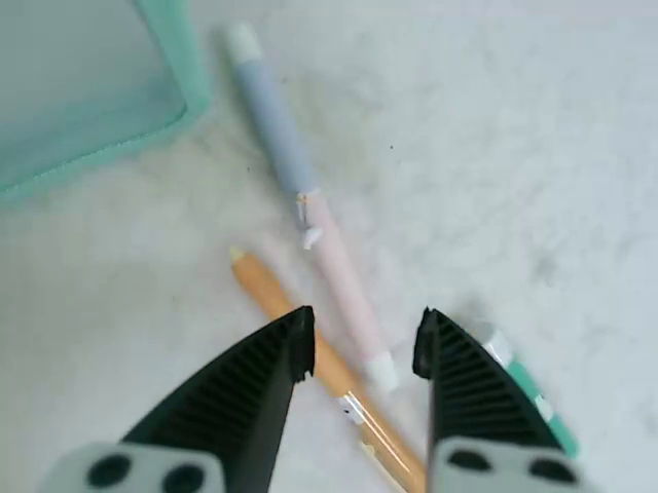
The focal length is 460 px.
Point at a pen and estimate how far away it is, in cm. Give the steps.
Location: (272, 122)
Edge pixels: (232, 26), (386, 391)
Apparent span = sqrt((386 - 232)**2 + (391 - 26)**2) = 396 px
Physical span ~ 14.6 cm
Distance from the camera = focal length * physical span / apparent span = 460 * 14.6 / 396 = 17.0 cm
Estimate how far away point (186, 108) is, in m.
0.164
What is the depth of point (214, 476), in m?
0.070
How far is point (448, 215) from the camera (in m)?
0.182
